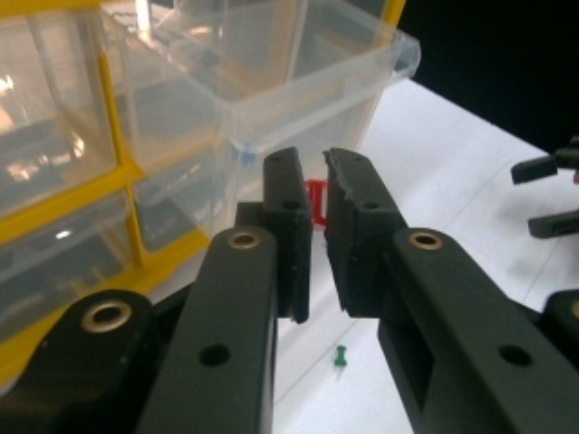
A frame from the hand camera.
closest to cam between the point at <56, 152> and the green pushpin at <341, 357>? The point at <56, 152>
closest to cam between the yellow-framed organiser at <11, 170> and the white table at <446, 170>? The yellow-framed organiser
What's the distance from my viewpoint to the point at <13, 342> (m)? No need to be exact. ~0.23 m
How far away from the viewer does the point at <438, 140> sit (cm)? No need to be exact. ~51 cm
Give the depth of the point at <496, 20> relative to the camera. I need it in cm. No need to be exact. ~86 cm
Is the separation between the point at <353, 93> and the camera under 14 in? Yes
